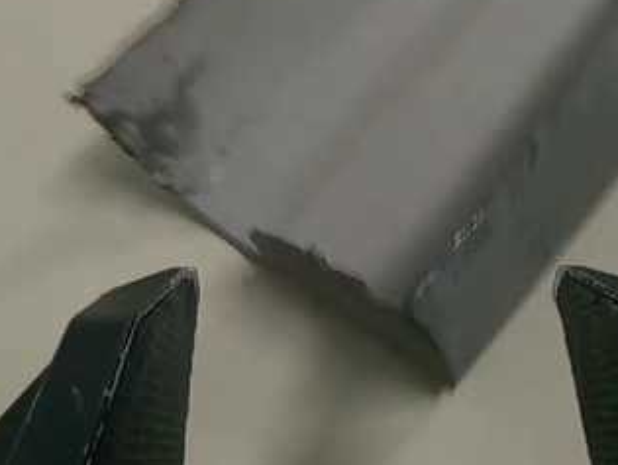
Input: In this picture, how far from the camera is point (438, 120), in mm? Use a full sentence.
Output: Point (438, 120) lies at roughly 203 millimetres from the camera.
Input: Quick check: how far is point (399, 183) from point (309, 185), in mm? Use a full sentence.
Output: A straight line from point (399, 183) to point (309, 185) would be 24 millimetres long.
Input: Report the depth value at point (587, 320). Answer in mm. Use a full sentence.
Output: Point (587, 320) has a depth from the camera of 96 millimetres.
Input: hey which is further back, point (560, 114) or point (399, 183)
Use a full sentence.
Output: Of the two, point (560, 114) and point (399, 183), the farther is point (399, 183).
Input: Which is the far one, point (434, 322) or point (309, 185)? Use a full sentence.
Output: In terms of distance to the camera, between point (434, 322) and point (309, 185) the larger belongs to point (309, 185).
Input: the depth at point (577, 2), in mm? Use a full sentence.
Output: From the lens, point (577, 2) is about 207 millimetres away.
